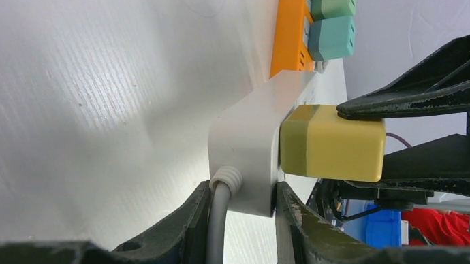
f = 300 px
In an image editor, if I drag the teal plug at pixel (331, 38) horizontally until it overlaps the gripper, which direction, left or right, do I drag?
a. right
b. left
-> b
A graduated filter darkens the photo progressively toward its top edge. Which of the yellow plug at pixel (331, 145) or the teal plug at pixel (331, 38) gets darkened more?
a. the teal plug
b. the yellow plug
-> a
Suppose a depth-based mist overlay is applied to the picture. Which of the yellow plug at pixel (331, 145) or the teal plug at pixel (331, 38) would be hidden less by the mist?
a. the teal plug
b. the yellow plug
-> b
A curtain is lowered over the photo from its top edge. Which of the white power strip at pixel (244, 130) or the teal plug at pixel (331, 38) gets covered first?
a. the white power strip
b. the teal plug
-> b
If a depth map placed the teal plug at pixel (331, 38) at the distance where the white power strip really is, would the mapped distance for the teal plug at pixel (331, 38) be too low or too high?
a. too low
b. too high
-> a
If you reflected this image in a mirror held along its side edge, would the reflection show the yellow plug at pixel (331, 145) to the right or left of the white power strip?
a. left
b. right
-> a
